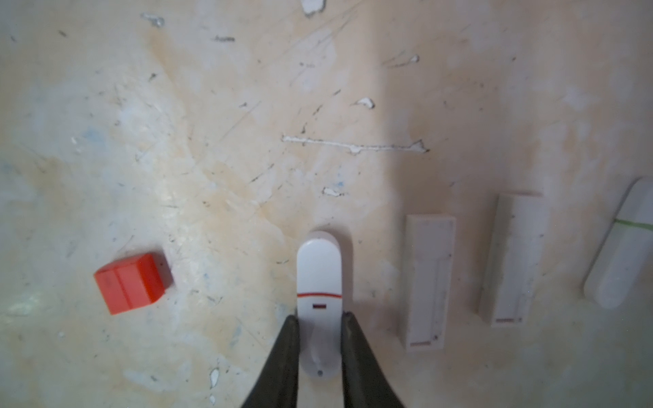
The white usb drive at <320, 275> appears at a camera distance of 8.6 cm.
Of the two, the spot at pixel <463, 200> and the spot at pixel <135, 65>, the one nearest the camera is the spot at pixel <135, 65>.
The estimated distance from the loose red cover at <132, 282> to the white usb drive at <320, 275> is 6.7 cm.
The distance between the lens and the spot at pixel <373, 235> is 9.6 cm.
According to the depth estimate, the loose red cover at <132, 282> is 8.2 cm from the camera.
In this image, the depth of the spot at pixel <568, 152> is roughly 9.9 cm.
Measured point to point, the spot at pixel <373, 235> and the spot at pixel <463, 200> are 4.1 cm apart.
